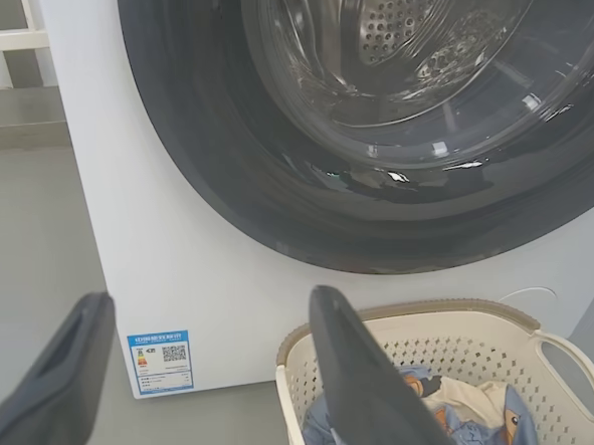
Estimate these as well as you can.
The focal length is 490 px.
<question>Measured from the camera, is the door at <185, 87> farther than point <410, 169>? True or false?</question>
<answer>False</answer>
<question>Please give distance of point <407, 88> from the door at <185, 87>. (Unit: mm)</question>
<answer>~228 millimeters</answer>
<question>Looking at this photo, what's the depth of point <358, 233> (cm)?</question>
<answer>~44.0 centimeters</answer>
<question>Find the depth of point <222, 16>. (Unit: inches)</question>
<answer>~12.7 inches</answer>
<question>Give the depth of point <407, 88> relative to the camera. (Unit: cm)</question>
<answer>~47.0 centimeters</answer>
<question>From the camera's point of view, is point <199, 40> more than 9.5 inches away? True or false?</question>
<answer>True</answer>
